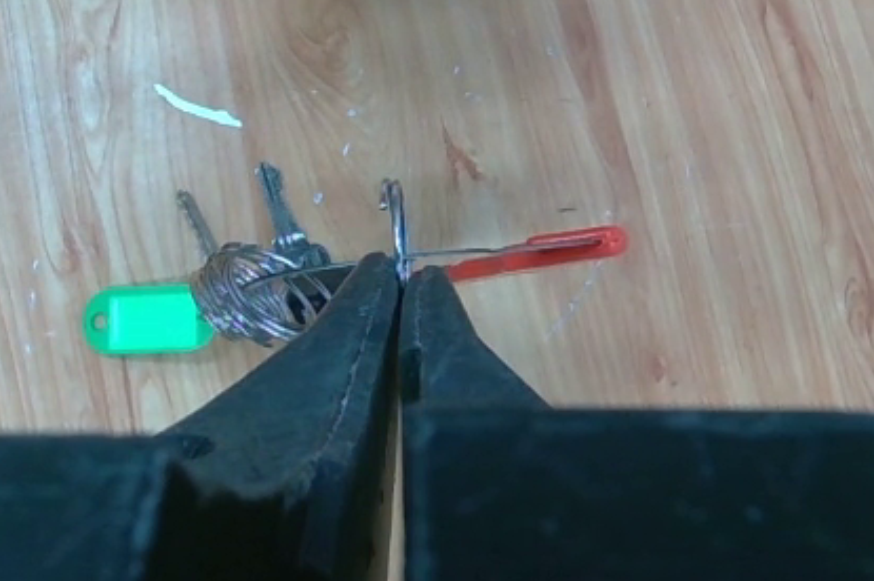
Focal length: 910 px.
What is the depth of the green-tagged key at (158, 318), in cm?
31.4
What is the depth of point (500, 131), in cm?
35.6
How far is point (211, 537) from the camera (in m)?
0.044
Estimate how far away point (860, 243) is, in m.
0.386
